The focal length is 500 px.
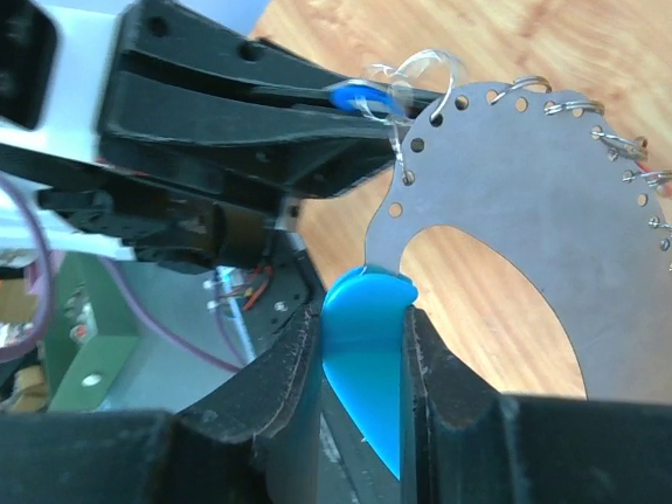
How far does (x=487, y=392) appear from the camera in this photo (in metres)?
0.083

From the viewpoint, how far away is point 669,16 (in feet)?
0.977

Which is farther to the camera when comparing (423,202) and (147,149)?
(147,149)

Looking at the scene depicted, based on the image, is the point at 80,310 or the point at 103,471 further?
the point at 80,310

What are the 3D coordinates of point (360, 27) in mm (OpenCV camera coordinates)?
(25, -221, 494)

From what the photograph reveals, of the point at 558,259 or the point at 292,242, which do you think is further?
the point at 292,242

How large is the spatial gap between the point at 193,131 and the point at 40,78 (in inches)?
2.14

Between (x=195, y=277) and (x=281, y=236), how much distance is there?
0.176 metres

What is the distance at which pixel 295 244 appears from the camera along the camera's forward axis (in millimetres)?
516

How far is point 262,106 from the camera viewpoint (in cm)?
18.6

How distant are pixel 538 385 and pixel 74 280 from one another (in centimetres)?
77.5

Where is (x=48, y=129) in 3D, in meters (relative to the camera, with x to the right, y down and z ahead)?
(-0.102, -0.044, 0.183)

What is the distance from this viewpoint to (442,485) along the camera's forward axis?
2.36 inches

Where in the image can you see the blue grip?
(366, 367)

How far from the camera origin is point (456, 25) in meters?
0.411

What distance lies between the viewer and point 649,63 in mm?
302

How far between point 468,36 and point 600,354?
12.50 inches

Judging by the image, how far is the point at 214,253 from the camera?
47.1 centimetres
